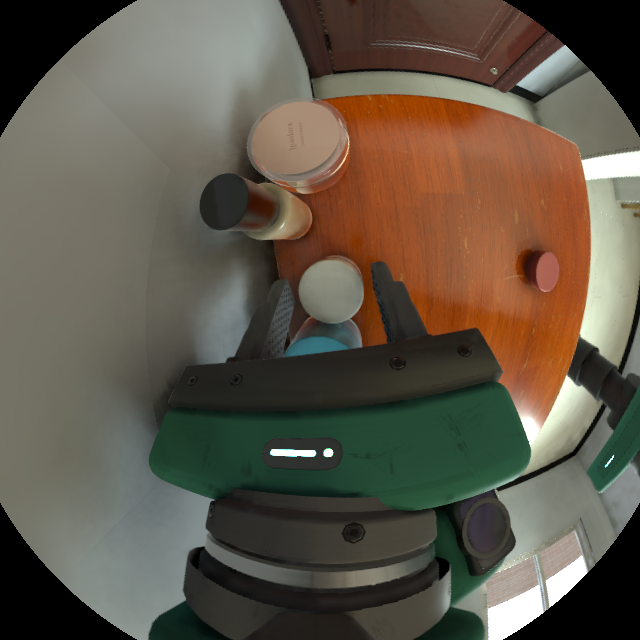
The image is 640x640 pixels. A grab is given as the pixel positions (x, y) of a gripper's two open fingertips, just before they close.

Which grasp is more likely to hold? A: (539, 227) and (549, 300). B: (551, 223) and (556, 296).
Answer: A

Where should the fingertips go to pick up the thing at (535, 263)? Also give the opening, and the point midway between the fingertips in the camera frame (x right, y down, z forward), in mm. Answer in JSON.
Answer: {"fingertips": [[534, 297], [542, 240]], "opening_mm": 60, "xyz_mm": [223, -52, 143]}

